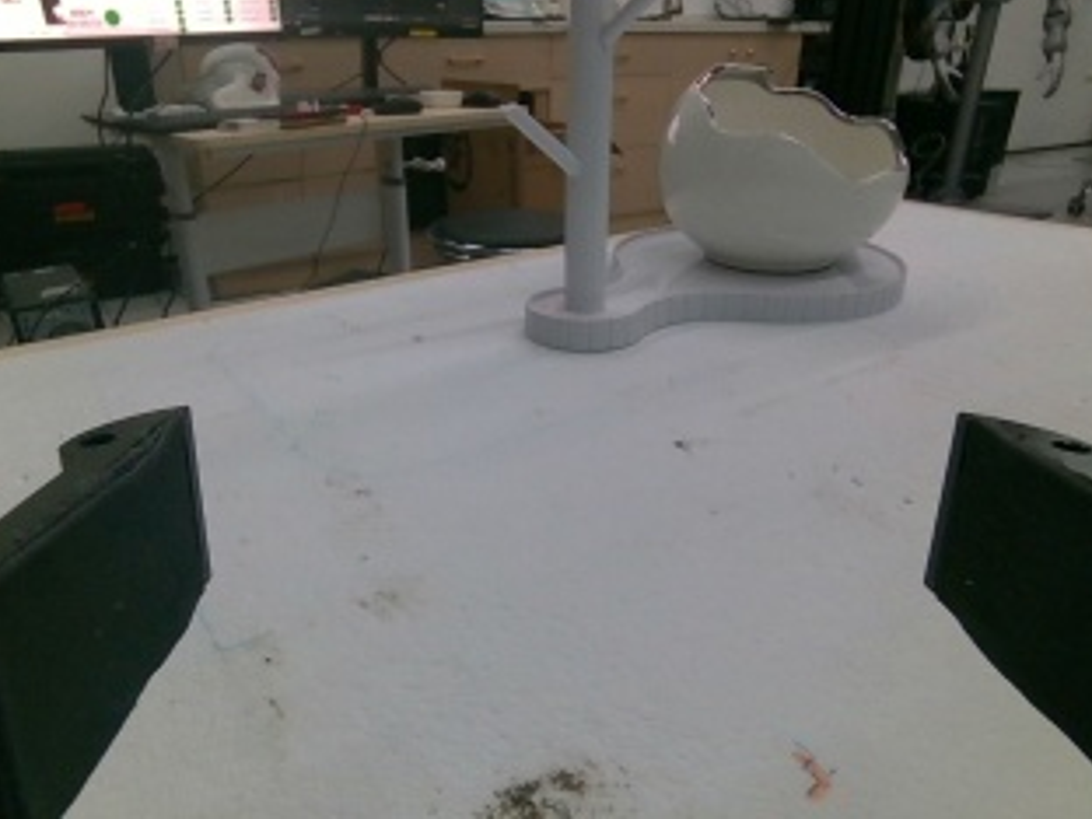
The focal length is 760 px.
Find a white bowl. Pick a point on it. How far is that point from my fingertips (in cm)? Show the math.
Where the fingertips would meet: at (559, 441), depth ≈ 11.2 cm
White bowl: at (782, 169), depth ≈ 37.6 cm
Forward = object depth - fingertip depth = 37.6 - 11.2 = 26.4 cm
Right of the fingertips ≈ 13.6 cm
Down from the fingertips ≈ -11.9 cm
Total distance = √(forward² + right² + down²) = √(26.4² + 13.6² + (-11.9)²) = 32.0 cm
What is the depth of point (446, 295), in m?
0.44
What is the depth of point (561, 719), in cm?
15.9
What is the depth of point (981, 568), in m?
0.09
